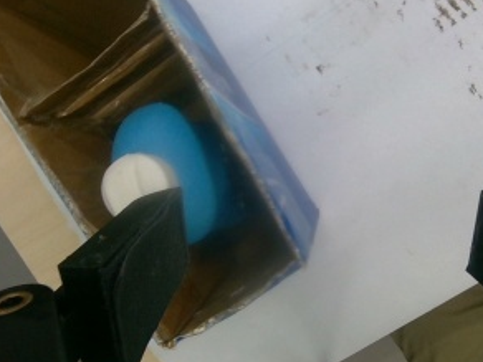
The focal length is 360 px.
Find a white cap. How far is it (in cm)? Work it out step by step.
Location: (139, 176)
Edges: (103, 192), (166, 163)
Span in pixels = sqrt((166 - 103)**2 + (192 - 163)**2) = 69 px
Physical span ~ 3.0 cm
Distance from the camera = focal length * physical span / span in pixels = 360 * 3.0 / 69 = 15.7 cm
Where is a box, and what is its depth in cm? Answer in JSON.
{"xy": [81, 52], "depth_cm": 30.8}
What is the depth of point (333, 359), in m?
0.36
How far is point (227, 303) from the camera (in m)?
0.21
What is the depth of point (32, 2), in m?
0.25
